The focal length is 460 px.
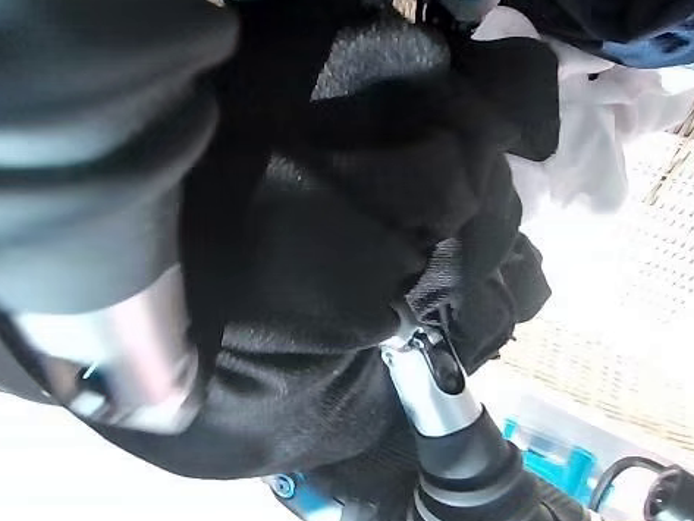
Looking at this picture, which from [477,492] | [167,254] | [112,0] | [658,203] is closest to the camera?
[112,0]

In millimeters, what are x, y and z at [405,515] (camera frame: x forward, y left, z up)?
(182, -22, -98)

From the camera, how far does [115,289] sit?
78 millimetres

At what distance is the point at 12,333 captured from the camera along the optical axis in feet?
0.258

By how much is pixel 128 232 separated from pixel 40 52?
2.8cm

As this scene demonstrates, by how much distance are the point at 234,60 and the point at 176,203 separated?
0.033m

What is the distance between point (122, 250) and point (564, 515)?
0.659 feet

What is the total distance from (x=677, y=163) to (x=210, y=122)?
412 millimetres

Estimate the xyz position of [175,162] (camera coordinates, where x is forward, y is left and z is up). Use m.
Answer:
(0.063, 0.024, 0.014)

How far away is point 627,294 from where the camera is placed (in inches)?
17.99

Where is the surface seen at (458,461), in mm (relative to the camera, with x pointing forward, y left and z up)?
(172, -39, -71)

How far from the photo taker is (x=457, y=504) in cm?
17.4

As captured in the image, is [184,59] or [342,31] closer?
[184,59]

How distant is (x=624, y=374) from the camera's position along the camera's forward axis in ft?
1.596

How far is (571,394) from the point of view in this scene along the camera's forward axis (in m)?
0.470

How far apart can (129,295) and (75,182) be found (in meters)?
0.031

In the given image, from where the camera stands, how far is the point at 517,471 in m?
0.178

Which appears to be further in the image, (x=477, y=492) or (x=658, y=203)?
(x=658, y=203)

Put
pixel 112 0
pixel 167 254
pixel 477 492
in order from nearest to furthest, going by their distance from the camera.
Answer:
pixel 112 0
pixel 167 254
pixel 477 492

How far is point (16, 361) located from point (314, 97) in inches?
3.06

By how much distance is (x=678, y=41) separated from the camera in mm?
207

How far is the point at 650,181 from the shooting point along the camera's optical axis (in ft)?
1.291
